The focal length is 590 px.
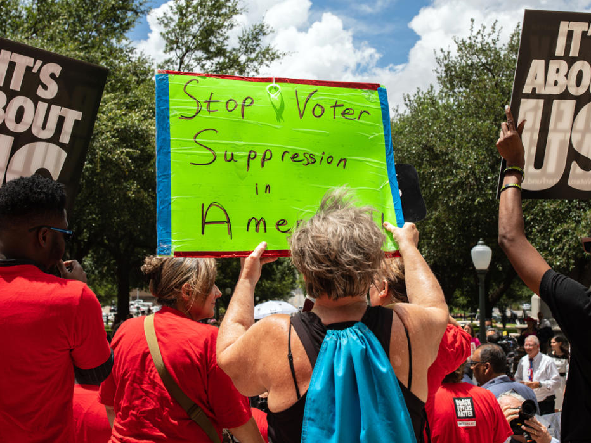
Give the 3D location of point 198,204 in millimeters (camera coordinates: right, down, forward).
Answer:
(-427, -75, 2583)

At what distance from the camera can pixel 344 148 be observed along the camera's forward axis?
2871 mm

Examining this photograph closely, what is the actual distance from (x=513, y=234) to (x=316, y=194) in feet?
2.89

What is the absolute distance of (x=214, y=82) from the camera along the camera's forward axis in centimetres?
274

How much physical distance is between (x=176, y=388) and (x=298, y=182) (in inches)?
43.3

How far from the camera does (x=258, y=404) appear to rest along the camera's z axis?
6.24m

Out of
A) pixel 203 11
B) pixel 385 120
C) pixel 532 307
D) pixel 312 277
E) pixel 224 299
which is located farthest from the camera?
pixel 224 299

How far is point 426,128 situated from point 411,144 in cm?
78

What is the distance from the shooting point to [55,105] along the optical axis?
318cm

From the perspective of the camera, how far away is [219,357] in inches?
79.3

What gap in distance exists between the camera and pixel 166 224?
251 centimetres

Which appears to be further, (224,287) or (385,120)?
(224,287)

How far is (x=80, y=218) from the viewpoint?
15571 mm

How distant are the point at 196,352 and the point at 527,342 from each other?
6.27m

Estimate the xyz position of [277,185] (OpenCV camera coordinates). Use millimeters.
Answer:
(-84, -167, 2725)

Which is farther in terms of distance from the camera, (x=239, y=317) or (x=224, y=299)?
(x=224, y=299)

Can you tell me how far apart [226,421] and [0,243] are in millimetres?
1262

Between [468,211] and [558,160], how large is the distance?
16234 millimetres

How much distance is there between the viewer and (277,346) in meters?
1.91

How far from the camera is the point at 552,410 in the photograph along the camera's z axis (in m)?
4.65

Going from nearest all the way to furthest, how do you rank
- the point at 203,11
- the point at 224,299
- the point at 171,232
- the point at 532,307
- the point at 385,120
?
the point at 171,232 → the point at 385,120 → the point at 203,11 → the point at 532,307 → the point at 224,299

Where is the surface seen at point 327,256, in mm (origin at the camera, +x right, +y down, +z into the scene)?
(106, 118, 1954)
